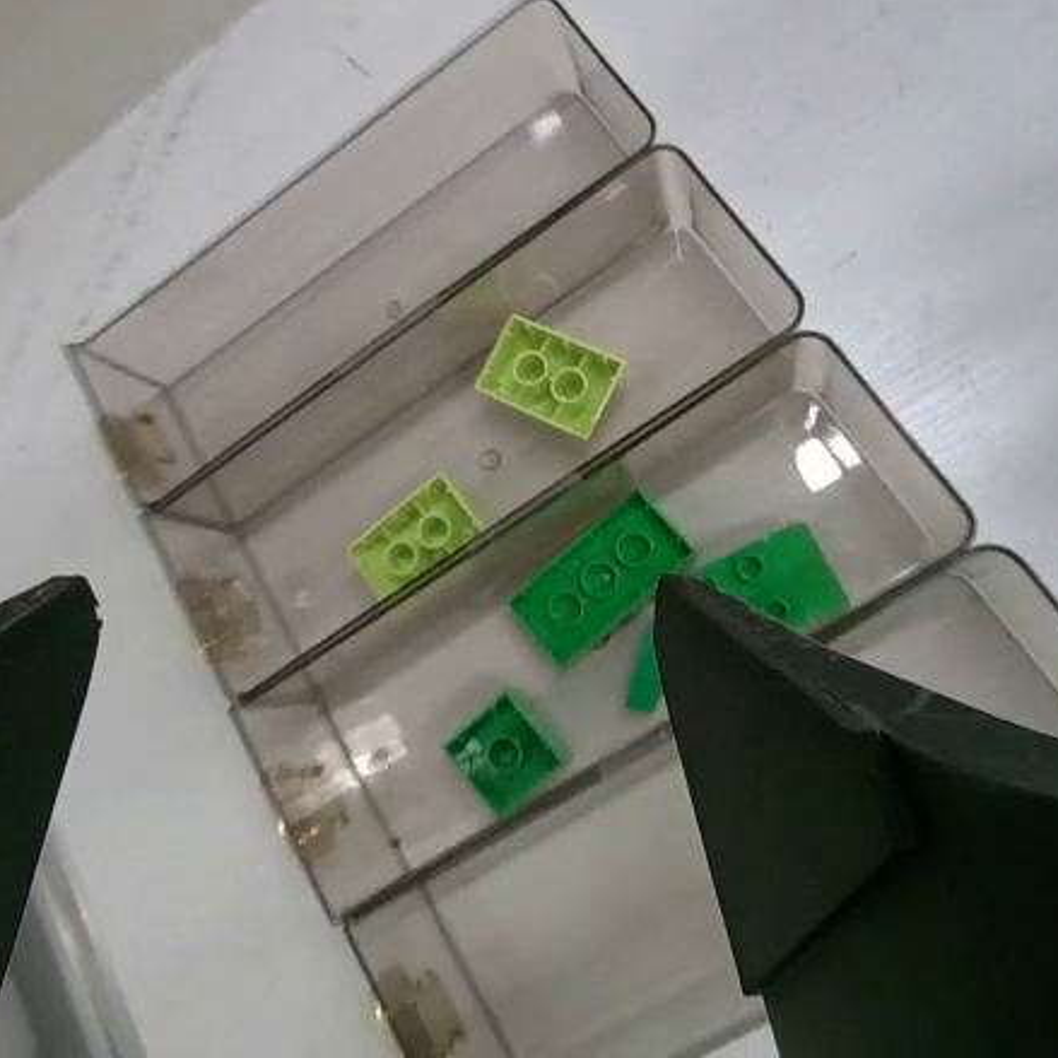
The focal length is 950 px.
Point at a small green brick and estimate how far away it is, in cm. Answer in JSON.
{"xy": [538, 372], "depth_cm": 35.5}
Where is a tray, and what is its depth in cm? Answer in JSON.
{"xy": [524, 116], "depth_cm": 39.1}
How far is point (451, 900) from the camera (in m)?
0.35
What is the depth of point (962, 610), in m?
0.30
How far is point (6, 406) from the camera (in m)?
0.46
